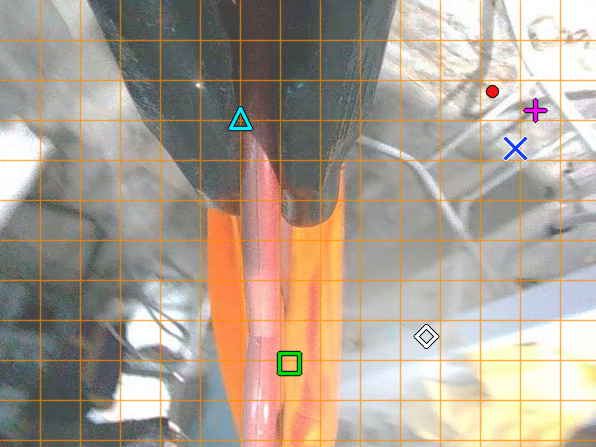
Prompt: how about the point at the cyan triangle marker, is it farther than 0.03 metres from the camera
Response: Yes.

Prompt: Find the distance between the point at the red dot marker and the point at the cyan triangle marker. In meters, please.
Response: 1.058 metres.

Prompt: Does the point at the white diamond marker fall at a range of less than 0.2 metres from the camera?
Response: No.

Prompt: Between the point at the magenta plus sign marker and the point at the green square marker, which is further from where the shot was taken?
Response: The point at the magenta plus sign marker.

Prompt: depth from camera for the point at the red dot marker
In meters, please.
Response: 0.942 metres.

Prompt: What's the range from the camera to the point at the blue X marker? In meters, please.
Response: 1.084 metres.

